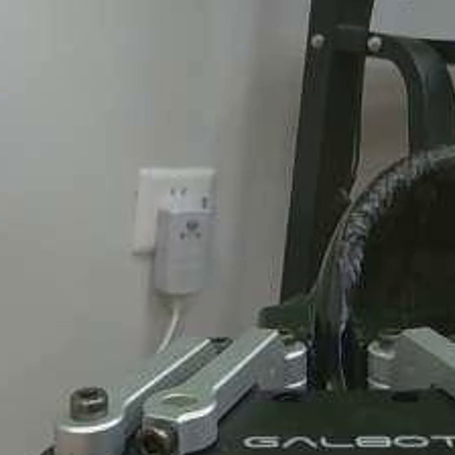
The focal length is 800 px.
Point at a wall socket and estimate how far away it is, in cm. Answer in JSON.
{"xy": [169, 187], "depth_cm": 80.0}
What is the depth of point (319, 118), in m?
0.73
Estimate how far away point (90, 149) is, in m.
0.75
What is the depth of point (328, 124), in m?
0.73
